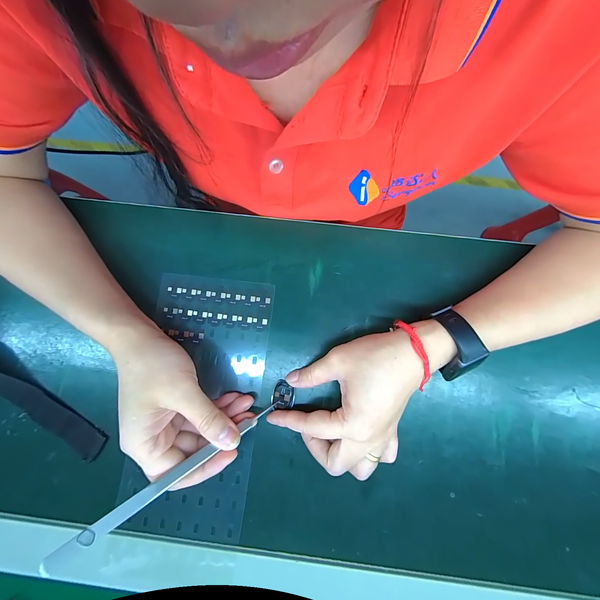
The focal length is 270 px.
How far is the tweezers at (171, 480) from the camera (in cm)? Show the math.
Edge pixels: (41, 576), (274, 404)
Physical size parallel to the image plane ≈ 20.5 cm
Apparent size = sqrt((274 - 41)^2 + (576 - 404)^2) = 290 px
Depth = focal length * physical size / apparent size = 270 * 20.5 / 290 = 19.1 cm
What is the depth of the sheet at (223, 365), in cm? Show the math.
Edge pixels: (213, 278), (175, 536)
Physical size parallel to the image plane ≈ 23.9 cm
Apparent size = sqrt((213 - 175)^2 + (536 - 278)^2) = 261 px
Depth = focal length * physical size / apparent size = 270 * 23.9 / 261 = 24.7 cm
